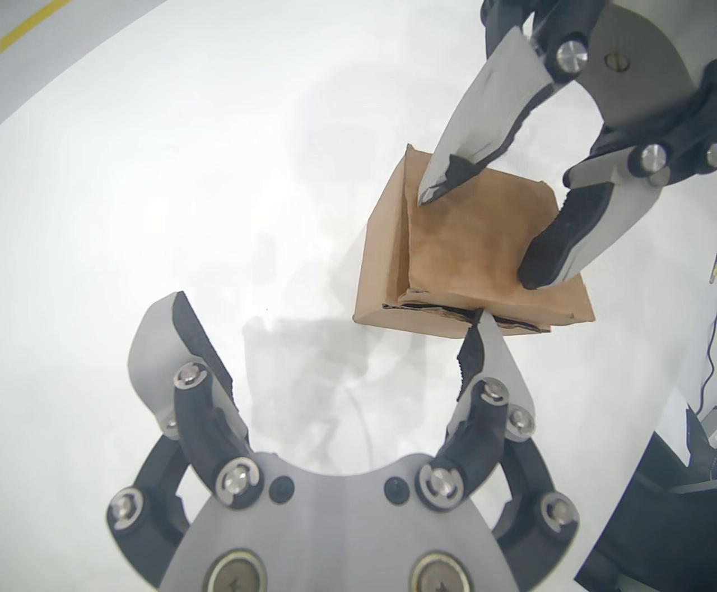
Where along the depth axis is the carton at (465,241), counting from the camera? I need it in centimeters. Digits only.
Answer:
12
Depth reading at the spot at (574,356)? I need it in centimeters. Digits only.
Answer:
21
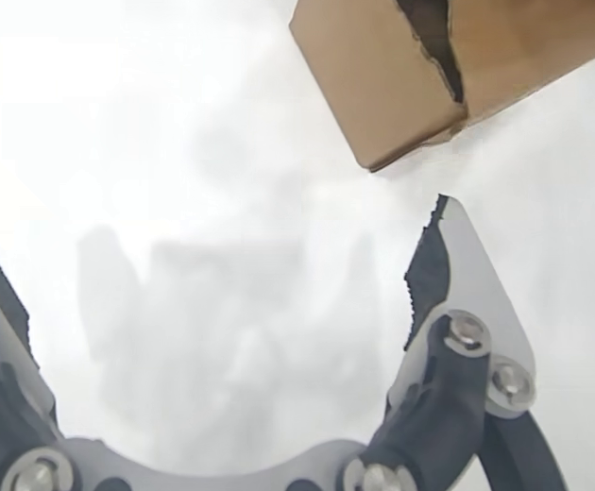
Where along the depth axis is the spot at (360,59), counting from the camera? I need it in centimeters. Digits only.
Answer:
17
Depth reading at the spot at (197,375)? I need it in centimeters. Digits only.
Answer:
19
